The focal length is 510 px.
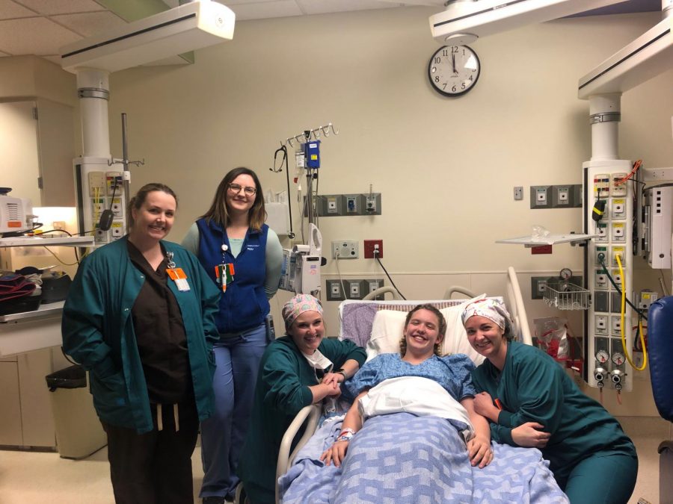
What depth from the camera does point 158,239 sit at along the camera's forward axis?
6.32 feet

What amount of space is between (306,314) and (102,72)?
1.94 metres

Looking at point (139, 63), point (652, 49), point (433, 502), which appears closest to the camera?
point (433, 502)

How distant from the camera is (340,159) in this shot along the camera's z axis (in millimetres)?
3451

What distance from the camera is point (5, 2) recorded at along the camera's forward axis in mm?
2588

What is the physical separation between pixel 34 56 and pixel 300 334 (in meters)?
2.77

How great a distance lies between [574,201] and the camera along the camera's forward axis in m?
3.30

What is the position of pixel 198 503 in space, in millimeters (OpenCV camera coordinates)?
(-682, 1246, 2523)

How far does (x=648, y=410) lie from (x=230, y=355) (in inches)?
108

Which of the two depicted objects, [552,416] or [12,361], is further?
[12,361]

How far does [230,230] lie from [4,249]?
192 cm

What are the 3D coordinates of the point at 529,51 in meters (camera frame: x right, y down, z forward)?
(1.24, -1.29, 3.27)

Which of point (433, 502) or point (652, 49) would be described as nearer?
point (433, 502)

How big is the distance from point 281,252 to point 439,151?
1454 mm

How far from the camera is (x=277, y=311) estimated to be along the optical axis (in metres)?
3.56

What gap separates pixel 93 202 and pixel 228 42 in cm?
144

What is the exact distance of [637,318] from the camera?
309cm

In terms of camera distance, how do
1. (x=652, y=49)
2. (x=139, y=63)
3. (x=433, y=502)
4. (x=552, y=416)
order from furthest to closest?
(x=139, y=63) > (x=652, y=49) > (x=552, y=416) > (x=433, y=502)

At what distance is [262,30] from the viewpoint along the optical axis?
11.4ft

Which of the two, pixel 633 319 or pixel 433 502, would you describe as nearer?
pixel 433 502

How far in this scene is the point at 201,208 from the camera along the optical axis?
3.62 m

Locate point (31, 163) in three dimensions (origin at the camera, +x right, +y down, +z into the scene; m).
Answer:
(-2.03, -0.59, 3.40)

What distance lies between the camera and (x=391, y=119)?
3.40 m
